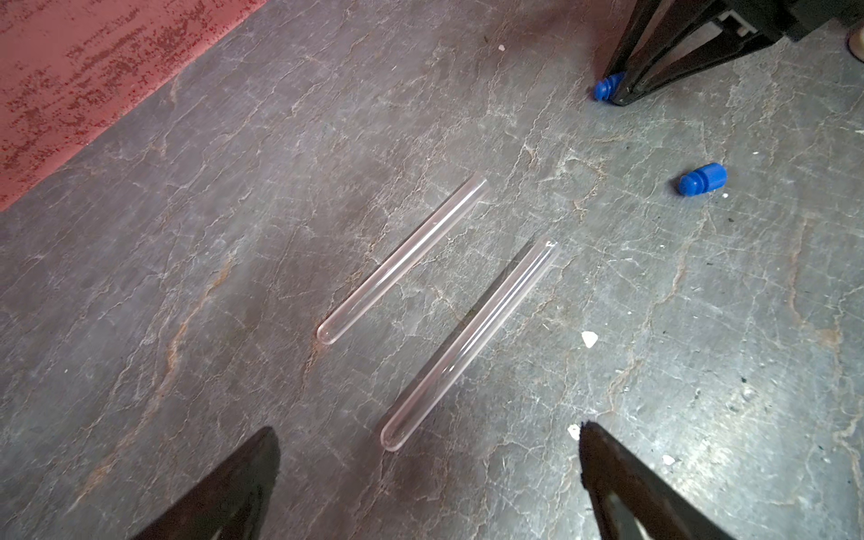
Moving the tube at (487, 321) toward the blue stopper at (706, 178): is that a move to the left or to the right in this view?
right
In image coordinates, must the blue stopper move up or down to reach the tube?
down
